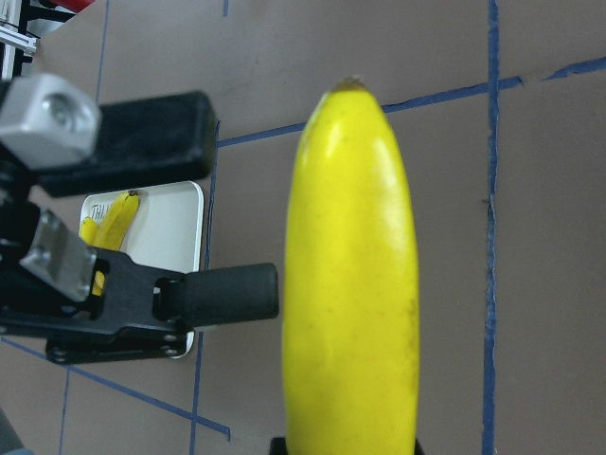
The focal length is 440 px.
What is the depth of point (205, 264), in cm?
64.6
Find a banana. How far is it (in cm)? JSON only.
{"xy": [350, 326], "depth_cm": 12.0}
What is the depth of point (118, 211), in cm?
75.9
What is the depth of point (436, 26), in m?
0.46
